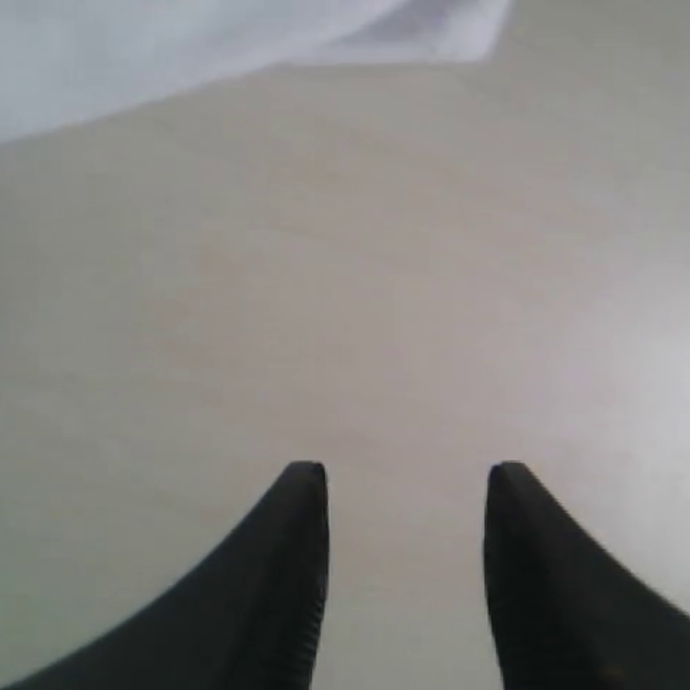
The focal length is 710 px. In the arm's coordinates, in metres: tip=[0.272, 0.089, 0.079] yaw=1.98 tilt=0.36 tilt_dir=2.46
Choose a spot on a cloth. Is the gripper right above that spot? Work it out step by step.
Cloth: pixel (35, 65)
Where the gripper would land: (302, 373)
Offset right in the picture ≈ -0.064 m
Offset up in the picture ≈ 0.082 m
Picture right, in the arm's axes = (cos(yaw), sin(yaw)) = (cos(1.98), sin(1.98)) = (-0.398, 0.917)
Picture up, in the arm's axes = (-sin(yaw), cos(yaw)) = (-0.917, -0.398)
Move = offset right × picture right + offset up × picture up = -0.064 × (-0.398, 0.917) + 0.082 × (-0.917, -0.398) = (-0.050, -0.091) m
New position = tip + move = (0.272, 0.089) + (-0.050, -0.091) = (0.222, -0.002) m
Distance to move = √((-0.050)² + (-0.091)²) = 0.104 m
Lined up (within 0.02 m)? 0.104 ≥ 0.02, so no
